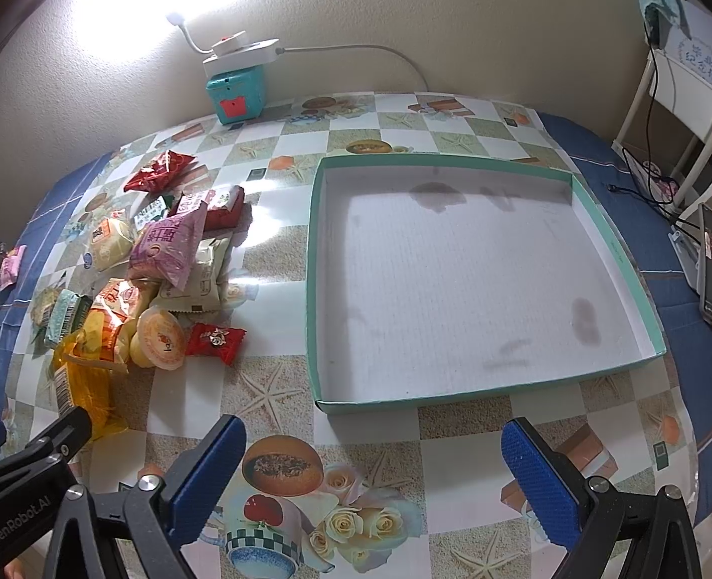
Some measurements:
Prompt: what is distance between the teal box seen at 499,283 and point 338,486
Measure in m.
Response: About 0.191 m.

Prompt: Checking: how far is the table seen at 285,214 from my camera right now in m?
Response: About 0.282 m.

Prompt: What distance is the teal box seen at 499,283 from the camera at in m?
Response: About 0.229 m.

